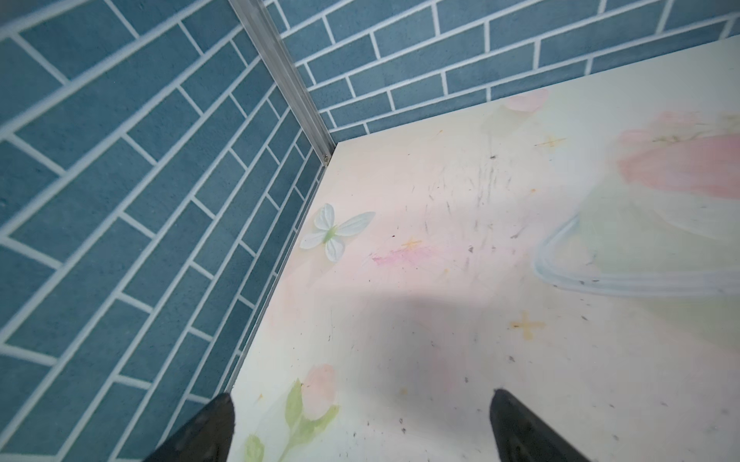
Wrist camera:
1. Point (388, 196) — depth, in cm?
Around 35.8 cm.
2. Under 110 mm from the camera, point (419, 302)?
no
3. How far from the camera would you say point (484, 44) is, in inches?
13.8 in from the camera.
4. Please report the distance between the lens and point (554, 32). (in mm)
The depth is 327 mm.
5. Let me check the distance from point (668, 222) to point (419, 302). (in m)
They're about 0.211 m apart.
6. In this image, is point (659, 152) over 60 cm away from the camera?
no
